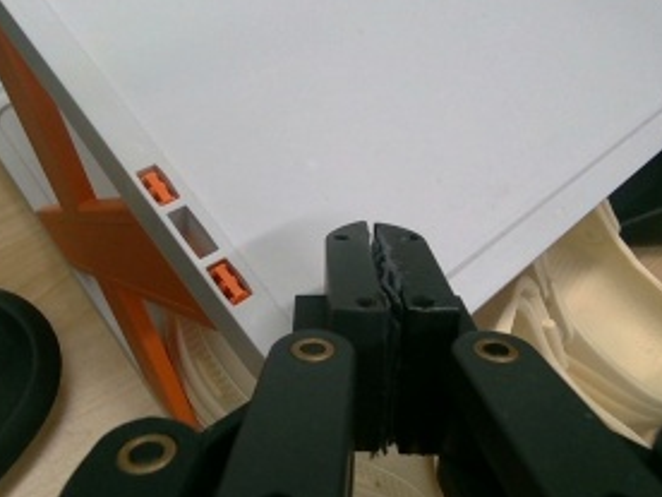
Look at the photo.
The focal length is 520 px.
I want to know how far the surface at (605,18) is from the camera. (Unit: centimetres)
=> 19.7
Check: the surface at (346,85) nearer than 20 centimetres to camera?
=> Yes.
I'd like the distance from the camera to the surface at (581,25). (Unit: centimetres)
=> 18.9
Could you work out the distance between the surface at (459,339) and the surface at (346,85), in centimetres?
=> 8.6
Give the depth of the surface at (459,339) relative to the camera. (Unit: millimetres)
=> 78
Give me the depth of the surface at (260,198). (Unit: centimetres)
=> 11.6
